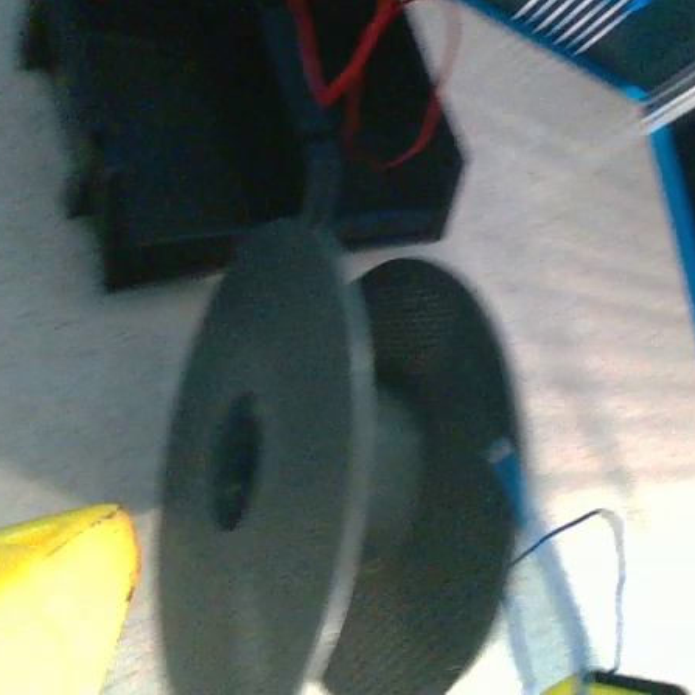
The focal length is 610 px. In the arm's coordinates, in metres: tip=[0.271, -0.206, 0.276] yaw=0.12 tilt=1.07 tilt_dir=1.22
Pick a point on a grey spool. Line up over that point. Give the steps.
Grey spool: at (336, 551)
Spot straight below the gripper: (79, 571)
Offset right in the picture ≈ 0.029 m
Offset up in the picture ≈ 0.004 m
Picture right, in the arm's axes = (cos(yaw), sin(yaw)) = (cos(0.12), sin(0.12)) = (0.993, 0.120)
Picture up, in the arm's axes = (-sin(yaw), cos(yaw)) = (-0.120, 0.993)
Move = offset right × picture right + offset up × picture up = 0.029 × (0.993, 0.120) + 0.004 × (-0.120, 0.993) = (0.028, 0.007) m
New position = tip + move = (0.271, -0.206) + (0.028, 0.007) = (0.299, -0.199) m
Distance to move = √(0.028² + 0.007²) = 0.029 m
Already lined up (within 0.02 m)? 0.029 ≥ 0.02, so no
